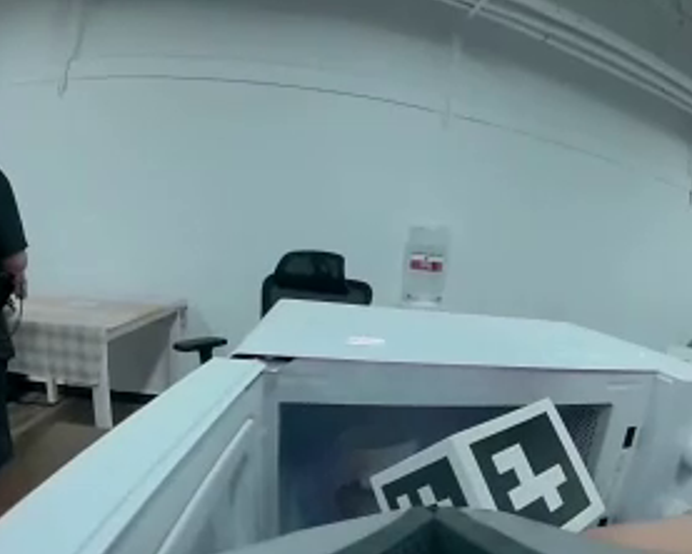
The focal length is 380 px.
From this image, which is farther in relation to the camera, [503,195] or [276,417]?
[503,195]

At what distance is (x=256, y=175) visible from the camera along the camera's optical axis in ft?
7.72

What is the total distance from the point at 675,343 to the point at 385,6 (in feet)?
11.99

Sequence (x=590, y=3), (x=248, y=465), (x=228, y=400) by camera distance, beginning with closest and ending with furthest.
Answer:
(x=228, y=400), (x=248, y=465), (x=590, y=3)

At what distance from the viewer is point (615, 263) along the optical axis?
2486mm

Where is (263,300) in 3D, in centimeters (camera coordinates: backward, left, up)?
(-175.6, 38.0, -10.5)

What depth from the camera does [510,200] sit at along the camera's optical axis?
2.43 metres

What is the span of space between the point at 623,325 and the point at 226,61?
349.3cm

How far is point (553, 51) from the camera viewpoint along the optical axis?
240.2cm

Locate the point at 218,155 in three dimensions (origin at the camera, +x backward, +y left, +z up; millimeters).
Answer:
(-2340, 796, 750)

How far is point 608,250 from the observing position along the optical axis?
2.48 meters

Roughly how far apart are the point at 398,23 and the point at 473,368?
2.76 metres

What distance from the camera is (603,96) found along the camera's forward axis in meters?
2.44

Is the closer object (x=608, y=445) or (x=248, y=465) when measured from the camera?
(x=248, y=465)

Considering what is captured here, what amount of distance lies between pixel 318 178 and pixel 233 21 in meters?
1.22

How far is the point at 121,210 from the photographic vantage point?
2322 millimetres

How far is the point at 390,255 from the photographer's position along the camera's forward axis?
7.882 feet

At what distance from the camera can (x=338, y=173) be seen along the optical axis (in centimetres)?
237.3

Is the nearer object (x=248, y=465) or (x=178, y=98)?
(x=248, y=465)

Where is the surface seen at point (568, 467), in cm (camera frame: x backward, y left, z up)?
(-17.6, -12.6, -11.1)

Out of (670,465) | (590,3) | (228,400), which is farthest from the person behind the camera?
(590,3)

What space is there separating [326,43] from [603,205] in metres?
2.30

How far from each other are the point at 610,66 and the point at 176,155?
294.1 cm
